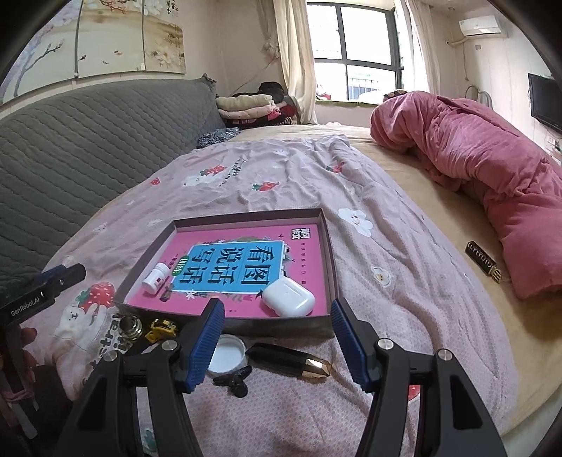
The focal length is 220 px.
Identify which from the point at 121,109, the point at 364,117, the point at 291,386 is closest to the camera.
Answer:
the point at 291,386

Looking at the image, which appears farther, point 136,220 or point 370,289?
point 136,220

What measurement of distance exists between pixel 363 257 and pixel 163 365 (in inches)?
11.47

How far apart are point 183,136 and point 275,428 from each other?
4.794ft

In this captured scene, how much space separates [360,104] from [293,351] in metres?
3.115

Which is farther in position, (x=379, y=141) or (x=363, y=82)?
(x=363, y=82)

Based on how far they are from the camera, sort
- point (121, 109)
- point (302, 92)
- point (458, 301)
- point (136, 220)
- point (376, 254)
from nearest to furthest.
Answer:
point (458, 301) < point (376, 254) < point (136, 220) < point (121, 109) < point (302, 92)

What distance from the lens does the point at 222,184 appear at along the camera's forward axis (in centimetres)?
61.4

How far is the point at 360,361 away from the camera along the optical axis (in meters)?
0.068

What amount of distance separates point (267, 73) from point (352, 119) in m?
1.280

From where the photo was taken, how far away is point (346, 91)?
2721mm

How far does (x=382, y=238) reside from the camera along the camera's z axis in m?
0.351

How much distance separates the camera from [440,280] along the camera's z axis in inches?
9.76

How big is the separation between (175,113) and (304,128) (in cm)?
92.0

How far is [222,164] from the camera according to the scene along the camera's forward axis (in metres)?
0.767

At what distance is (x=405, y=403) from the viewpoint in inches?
1.68

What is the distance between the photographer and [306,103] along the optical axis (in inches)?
84.36

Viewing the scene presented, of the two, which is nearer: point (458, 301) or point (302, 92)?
point (458, 301)

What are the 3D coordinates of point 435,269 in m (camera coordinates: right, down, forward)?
(0.237, 0.035, 0.265)

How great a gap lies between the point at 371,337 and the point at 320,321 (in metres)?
0.127

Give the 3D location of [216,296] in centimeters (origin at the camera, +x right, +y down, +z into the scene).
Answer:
(-8.4, 6.7, 27.2)

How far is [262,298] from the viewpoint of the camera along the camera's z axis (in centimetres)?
25.0

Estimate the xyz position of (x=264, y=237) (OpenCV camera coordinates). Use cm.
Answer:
(-2.6, -1.5, 37.4)
